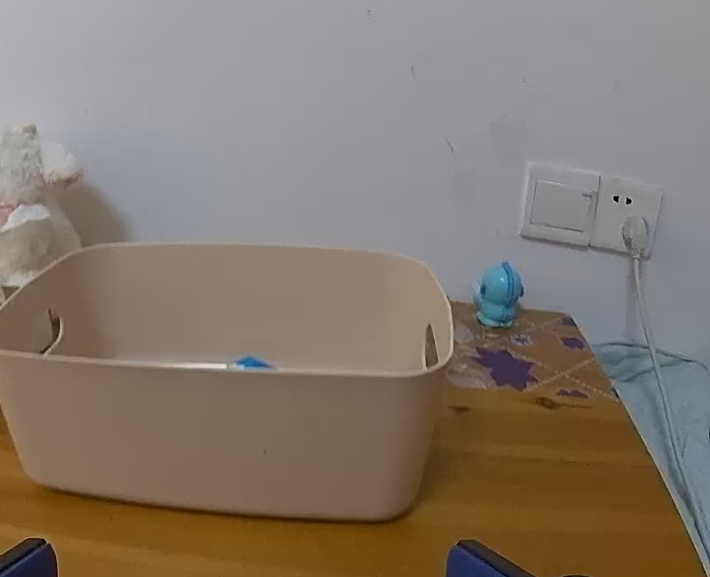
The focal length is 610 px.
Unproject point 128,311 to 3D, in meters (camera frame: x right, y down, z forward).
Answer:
(-0.195, 0.016, 0.504)

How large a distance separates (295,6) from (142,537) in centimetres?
53.1

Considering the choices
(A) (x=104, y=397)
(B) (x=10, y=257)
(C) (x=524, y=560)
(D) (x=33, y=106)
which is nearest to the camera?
(A) (x=104, y=397)

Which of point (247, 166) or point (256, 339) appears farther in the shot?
point (247, 166)

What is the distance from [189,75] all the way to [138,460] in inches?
17.88

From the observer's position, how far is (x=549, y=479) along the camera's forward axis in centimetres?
42.3

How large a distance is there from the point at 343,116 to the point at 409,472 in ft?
1.39

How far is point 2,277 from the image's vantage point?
0.58 m

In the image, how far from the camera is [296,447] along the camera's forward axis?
319mm

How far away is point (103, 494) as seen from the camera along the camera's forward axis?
0.35 m

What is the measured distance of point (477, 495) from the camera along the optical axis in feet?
1.32

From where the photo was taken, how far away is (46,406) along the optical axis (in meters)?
0.32

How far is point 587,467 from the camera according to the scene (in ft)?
1.45

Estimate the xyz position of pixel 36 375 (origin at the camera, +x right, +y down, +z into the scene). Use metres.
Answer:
(-0.178, 0.045, 0.306)

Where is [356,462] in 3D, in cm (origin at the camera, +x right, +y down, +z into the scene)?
(0.2, 9.5, 32.5)

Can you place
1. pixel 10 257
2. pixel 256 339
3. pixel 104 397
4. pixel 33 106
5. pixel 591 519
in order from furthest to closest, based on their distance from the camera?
pixel 33 106 > pixel 10 257 > pixel 256 339 > pixel 591 519 > pixel 104 397

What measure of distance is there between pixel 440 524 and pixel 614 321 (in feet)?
1.52

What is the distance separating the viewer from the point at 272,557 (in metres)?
0.33

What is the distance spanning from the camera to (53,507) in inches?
13.85

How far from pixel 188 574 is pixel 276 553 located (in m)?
0.06

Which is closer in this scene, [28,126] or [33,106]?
[28,126]

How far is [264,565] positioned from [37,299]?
0.26 metres

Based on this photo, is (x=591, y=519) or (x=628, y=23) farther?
(x=628, y=23)
